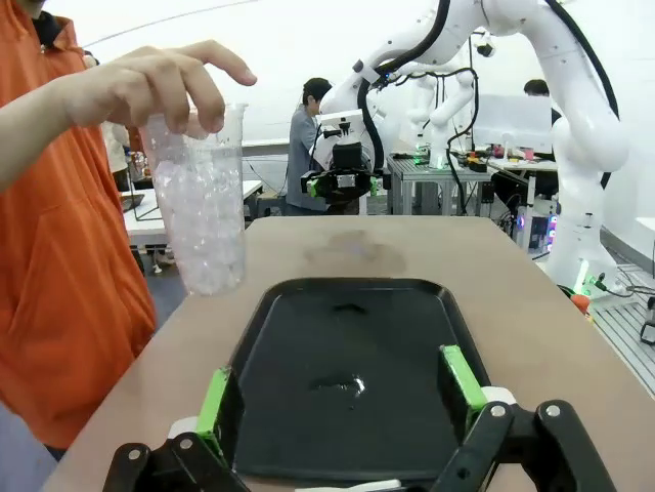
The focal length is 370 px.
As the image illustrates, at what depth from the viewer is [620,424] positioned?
26.5 centimetres

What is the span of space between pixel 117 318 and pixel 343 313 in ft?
1.017

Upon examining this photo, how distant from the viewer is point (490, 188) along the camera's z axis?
229.6 cm

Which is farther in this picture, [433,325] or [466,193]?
[466,193]

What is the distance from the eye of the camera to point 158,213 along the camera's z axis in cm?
97.6

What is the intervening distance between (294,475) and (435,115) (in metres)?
2.332

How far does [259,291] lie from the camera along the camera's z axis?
1.786 ft

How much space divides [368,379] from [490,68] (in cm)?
385.9

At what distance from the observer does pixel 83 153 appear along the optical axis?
405 millimetres

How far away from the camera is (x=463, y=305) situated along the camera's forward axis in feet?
1.605

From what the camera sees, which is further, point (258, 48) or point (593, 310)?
point (258, 48)

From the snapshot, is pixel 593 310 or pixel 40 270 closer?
pixel 40 270

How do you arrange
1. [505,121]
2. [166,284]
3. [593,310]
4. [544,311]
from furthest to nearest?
[166,284]
[505,121]
[593,310]
[544,311]

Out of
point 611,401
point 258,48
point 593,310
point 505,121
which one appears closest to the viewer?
point 611,401

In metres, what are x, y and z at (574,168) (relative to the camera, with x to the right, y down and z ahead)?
(0.498, -0.206, 0.648)

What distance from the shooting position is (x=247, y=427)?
302 mm

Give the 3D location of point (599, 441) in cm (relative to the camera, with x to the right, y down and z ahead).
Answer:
(24.4, 16.3, 25.6)

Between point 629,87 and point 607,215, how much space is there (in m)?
1.235

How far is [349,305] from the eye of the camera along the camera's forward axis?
1.635 feet

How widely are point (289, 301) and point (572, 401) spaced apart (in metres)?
0.380

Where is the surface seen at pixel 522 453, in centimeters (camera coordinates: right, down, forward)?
(5.9, 6.0, 9.7)

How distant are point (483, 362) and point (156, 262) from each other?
2.994 meters

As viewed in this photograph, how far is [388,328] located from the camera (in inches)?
17.59
